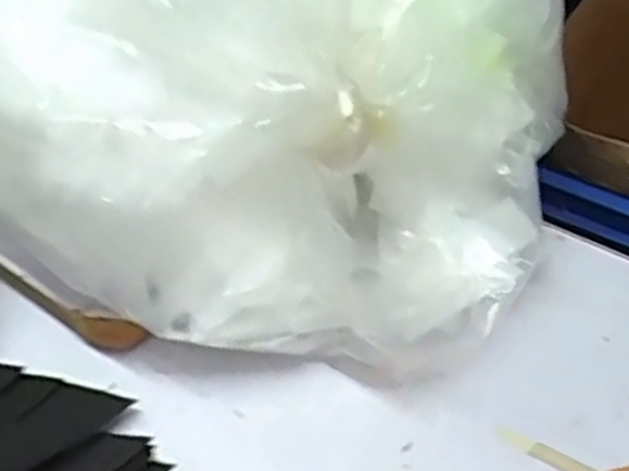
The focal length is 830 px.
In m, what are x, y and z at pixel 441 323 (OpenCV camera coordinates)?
(0.075, 0.052, 0.487)

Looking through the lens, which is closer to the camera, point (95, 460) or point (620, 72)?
point (95, 460)

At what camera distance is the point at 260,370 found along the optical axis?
19.52 inches

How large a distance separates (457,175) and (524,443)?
0.16 m

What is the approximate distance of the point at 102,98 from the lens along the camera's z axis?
47.0 centimetres

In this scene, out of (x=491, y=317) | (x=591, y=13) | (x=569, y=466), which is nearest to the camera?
(x=569, y=466)

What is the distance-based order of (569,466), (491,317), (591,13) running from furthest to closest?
(591,13), (491,317), (569,466)

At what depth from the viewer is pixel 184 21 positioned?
0.46 metres

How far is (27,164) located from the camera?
1.511 feet

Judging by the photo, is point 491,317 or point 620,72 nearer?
point 491,317

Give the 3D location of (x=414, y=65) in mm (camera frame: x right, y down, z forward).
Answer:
(58, -99, 477)

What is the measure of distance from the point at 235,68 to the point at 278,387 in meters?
0.18

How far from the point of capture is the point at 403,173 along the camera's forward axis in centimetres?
49.4

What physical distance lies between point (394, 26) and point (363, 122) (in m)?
0.06

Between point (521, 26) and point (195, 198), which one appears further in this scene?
point (521, 26)

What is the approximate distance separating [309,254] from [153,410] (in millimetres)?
124

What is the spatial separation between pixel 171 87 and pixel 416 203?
0.15m

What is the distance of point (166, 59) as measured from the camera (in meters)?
0.46

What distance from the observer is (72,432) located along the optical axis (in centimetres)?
47.7

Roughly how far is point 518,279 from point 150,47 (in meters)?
0.25

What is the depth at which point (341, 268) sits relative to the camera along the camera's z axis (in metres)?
0.47

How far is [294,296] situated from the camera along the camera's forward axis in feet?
1.57

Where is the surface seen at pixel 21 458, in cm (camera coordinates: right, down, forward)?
(-15.0, 11.5, 46.0)
